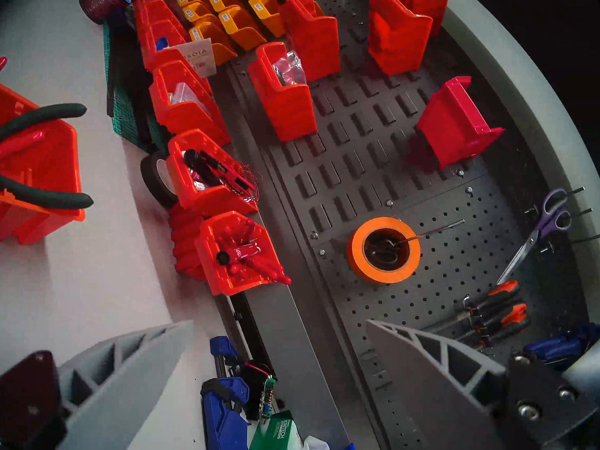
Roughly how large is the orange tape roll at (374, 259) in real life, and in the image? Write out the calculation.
Real span ≈ 12.6 cm
Opposite edges: (346, 250), (420, 250)
Span in pixels = 420 - 346 = 74 px
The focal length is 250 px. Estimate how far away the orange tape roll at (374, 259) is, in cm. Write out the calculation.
Distance from the camera = focal length * real span / span in pixels = 250 * 12.6 / 74 = 42.6 cm
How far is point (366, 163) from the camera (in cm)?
47.7
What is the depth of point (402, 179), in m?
0.462
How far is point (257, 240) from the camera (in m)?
0.464
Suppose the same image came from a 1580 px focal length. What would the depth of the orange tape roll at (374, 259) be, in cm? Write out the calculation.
Distance from the camera = focal length * real span / span in pixels = 1580 * 12.6 / 74 = 269.0 cm
